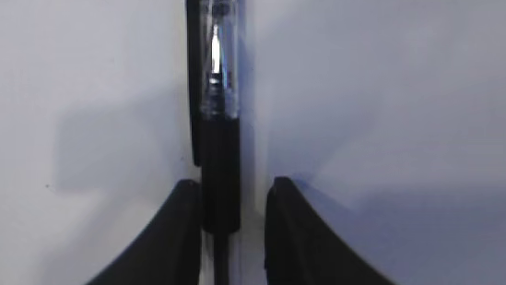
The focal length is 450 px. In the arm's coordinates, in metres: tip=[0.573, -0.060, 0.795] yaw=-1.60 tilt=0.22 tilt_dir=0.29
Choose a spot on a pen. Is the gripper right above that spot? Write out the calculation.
Pen: pixel (217, 105)
Going straight down, the gripper lands at: (229, 191)
Gap right in the picture ~ -0.003 m
Gap up in the picture ~ 0.024 m
Picture right, in the arm's axes = (cos(yaw), sin(yaw)) = (cos(-1.60), sin(-1.60)) = (-0.029, -1.000)
Picture up, in the arm's axes = (-sin(yaw), cos(yaw)) = (1.000, -0.029)
Move = gap right * picture right + gap up * picture up = -0.003 * (-0.029, -1.000) + 0.024 * (1.000, -0.029) = (0.024, 0.002) m
Target = tip + move = (0.573, -0.060) + (0.024, 0.002) = (0.597, -0.058) m
Length of the move = sqrt(0.024**2 + 0.002**2) = 0.024 m
Lined up (within 0.02 m)? 0.024 >= 0.02, so no
